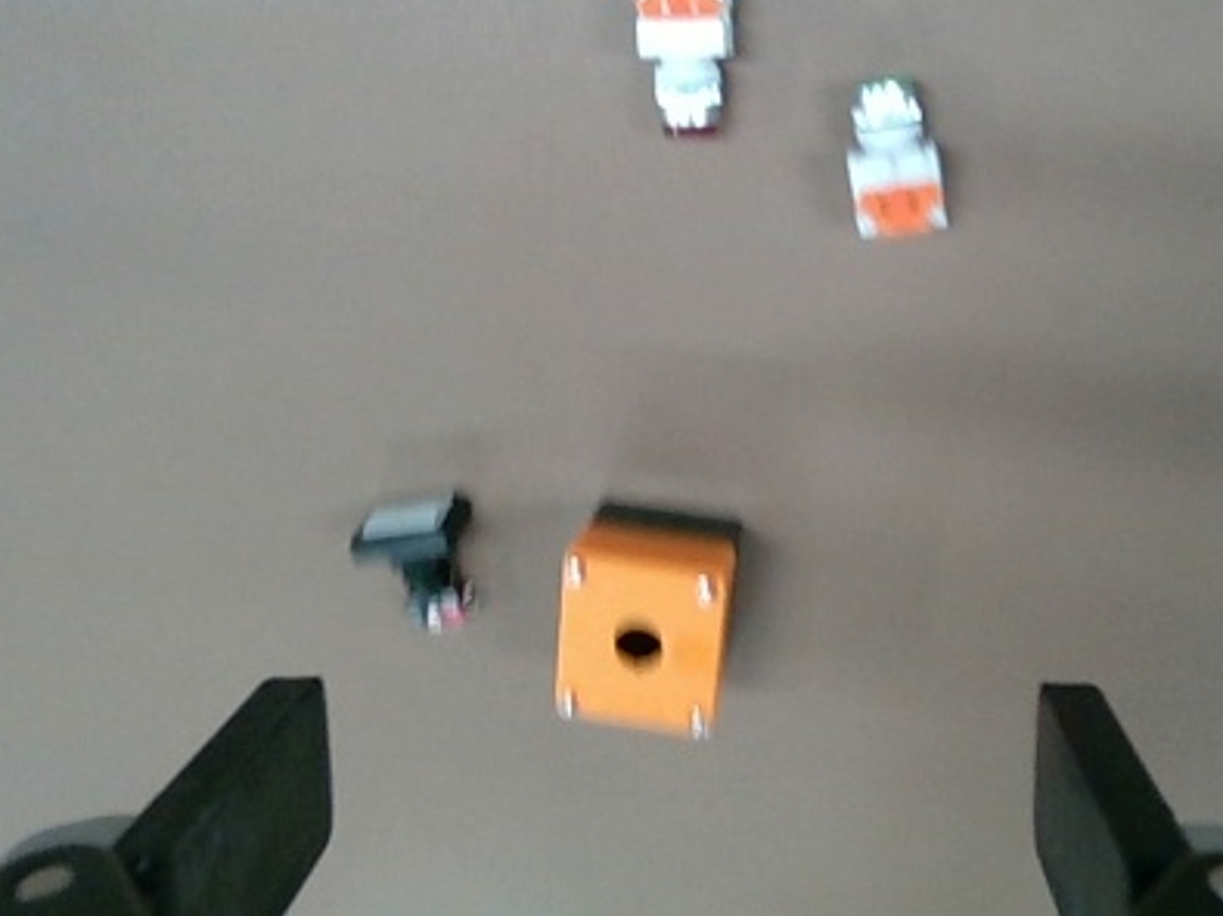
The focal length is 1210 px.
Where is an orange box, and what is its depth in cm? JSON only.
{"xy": [647, 616], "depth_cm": 52.1}
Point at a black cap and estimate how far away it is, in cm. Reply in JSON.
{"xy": [414, 548], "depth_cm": 56.4}
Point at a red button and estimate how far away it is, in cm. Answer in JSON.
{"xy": [684, 29], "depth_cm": 49.7}
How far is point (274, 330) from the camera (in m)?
0.577
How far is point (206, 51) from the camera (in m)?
0.548
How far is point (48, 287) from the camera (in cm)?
58.5
